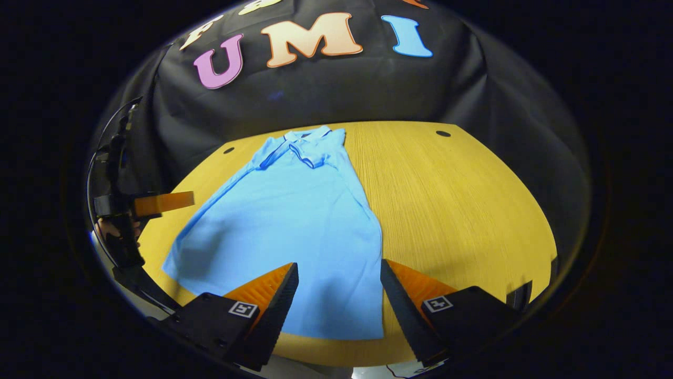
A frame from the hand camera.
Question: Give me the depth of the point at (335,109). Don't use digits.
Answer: Twenty-four inches.

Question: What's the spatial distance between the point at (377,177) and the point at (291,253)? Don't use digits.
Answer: Nine inches.

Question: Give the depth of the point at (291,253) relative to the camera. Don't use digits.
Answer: Eight inches.

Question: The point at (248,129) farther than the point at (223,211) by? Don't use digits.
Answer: Fourteen inches.

